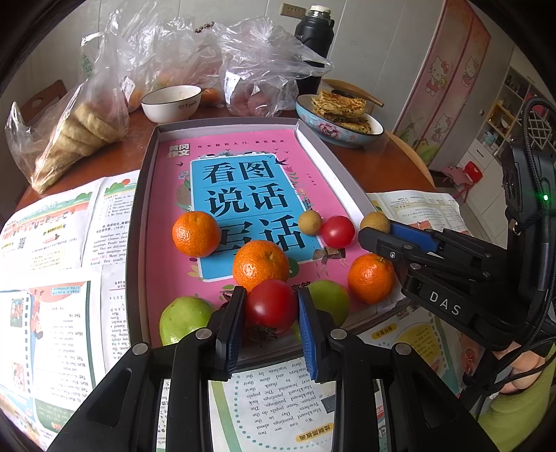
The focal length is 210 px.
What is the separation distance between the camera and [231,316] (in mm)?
91

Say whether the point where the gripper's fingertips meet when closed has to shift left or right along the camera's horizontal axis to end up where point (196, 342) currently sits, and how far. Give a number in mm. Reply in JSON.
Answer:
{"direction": "left", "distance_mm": 30}

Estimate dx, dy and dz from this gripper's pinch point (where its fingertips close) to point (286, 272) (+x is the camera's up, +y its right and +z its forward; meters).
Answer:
(0.010, 0.009, 0.021)

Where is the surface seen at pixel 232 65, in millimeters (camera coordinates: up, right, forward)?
(305, -74, 286)

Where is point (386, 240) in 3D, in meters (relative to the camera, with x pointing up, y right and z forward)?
(-0.002, 0.084, 0.145)

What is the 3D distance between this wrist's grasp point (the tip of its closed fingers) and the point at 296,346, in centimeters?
5.0

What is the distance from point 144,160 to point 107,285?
0.450 ft

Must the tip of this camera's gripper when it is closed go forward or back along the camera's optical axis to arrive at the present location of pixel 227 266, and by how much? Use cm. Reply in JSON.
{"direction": "forward", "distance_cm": 4.4}

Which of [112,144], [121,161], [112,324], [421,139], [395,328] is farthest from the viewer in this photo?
[421,139]

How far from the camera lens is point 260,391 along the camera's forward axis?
12.7 centimetres

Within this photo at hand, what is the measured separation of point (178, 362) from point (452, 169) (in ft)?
9.940

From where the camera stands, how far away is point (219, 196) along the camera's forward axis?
0.217 m

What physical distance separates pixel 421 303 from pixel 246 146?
27.9cm

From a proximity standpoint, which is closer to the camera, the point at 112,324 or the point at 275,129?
the point at 112,324

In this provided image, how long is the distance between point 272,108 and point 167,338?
39.3 cm

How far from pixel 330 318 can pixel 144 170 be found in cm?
22.3

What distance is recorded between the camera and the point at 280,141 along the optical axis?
0.994 ft

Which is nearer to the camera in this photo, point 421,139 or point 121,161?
point 121,161

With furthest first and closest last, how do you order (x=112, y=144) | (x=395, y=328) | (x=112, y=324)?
(x=112, y=144) > (x=395, y=328) > (x=112, y=324)

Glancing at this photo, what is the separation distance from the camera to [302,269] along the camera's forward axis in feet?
0.604

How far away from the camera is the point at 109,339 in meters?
0.123

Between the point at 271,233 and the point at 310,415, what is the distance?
0.534 feet

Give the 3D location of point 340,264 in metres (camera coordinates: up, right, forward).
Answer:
(-0.025, 0.063, 0.194)

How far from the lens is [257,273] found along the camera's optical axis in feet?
0.461

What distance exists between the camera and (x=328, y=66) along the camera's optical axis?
304 mm

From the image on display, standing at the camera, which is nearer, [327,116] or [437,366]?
[437,366]

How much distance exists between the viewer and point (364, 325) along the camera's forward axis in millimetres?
136
